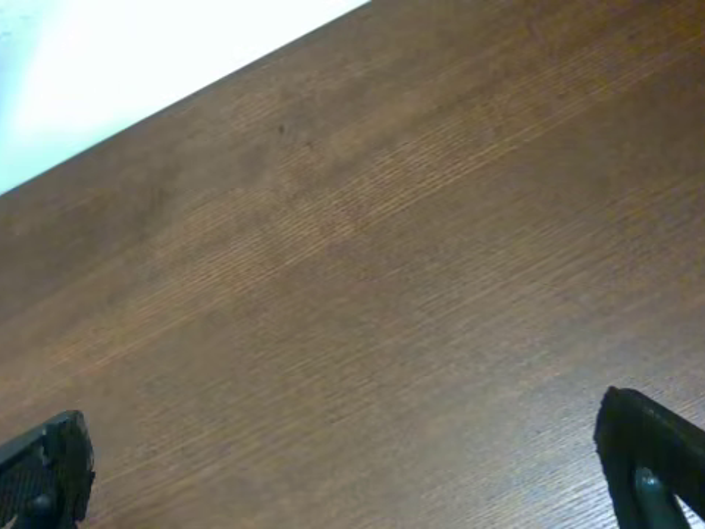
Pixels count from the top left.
**Question:** Give me the range from the camera to the point at x=348, y=384. No need to be exact.
**Answer:** 12 in

**Question:** What's the camera's distance to the point at x=679, y=353? No need to be exact.
**Answer:** 12 in

**Question:** the depth at the point at x=82, y=171? No need to be exact.
**Answer:** 13 in

**Question:** Depth of the point at x=300, y=166 from the viewer? No need to be exact.
**Answer:** 13 in

**Question:** Guess how far the point at x=563, y=122 is from the lens. No need to be exact.
**Answer:** 13 in

**Question:** i need the depth for the point at x=288, y=41
No need to be exact.
**Answer:** 14 in

**Question:** Find the distance between the point at x=517, y=418 and the camera. No need to be exact.
**Answer:** 12 in

**Question:** Quick check: how far is the point at x=348, y=384 from the point at x=517, y=418? No need to be exact.
**Answer:** 4 in

